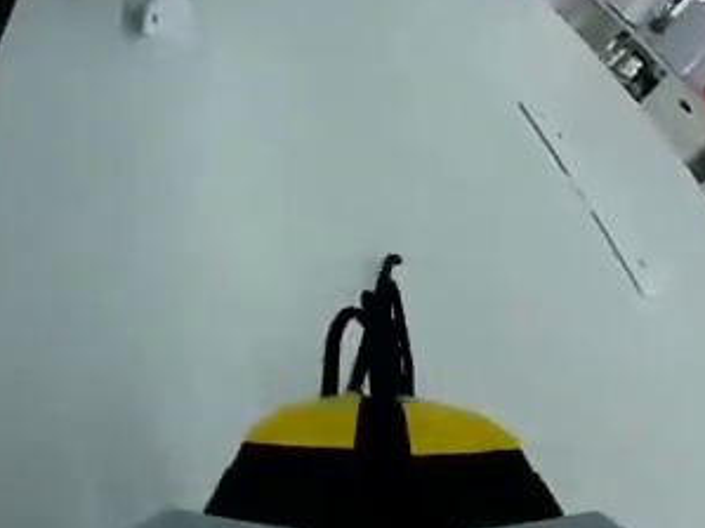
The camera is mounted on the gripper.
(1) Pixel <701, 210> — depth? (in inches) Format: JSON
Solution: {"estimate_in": 31.0}
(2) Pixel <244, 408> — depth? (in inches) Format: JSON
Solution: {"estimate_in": 8.9}
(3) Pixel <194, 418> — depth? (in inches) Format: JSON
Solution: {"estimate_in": 8.4}
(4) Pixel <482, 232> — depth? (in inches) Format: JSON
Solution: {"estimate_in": 15.5}
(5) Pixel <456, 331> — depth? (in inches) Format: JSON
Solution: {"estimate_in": 12.6}
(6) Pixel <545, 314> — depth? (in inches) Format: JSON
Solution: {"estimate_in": 14.7}
